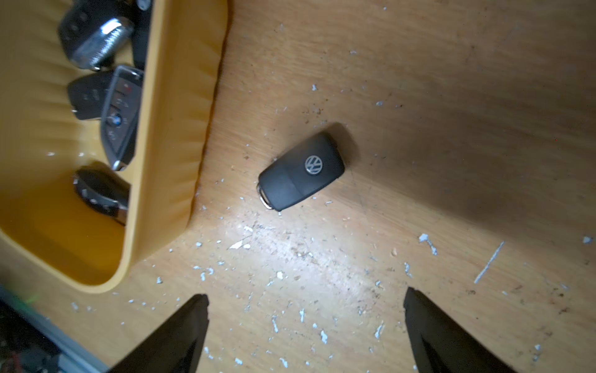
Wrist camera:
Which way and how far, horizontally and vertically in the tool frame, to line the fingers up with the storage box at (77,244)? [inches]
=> 7.5 inches to the left, 1.3 inches down
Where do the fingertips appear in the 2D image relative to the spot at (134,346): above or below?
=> Above
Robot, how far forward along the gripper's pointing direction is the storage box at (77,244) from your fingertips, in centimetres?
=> About 7.2 centimetres
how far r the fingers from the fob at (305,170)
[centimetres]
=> About 7.7 centimetres
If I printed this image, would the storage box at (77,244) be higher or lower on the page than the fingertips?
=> Higher
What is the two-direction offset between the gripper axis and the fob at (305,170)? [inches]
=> 0.1 inches to the right, 1.3 inches up
